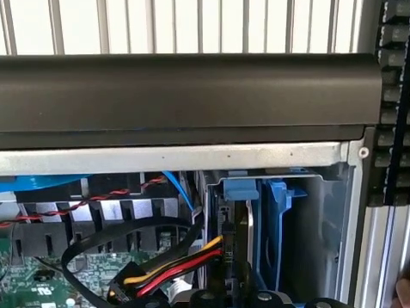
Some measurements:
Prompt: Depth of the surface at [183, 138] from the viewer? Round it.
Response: 0.14 metres

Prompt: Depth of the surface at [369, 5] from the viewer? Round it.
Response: 0.31 metres

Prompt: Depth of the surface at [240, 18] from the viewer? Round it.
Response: 0.31 metres

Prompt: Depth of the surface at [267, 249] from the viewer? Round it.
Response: 0.21 metres

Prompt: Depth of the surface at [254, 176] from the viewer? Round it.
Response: 0.17 metres

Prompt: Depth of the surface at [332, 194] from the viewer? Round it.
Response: 0.19 metres

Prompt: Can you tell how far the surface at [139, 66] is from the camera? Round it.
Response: 0.14 metres

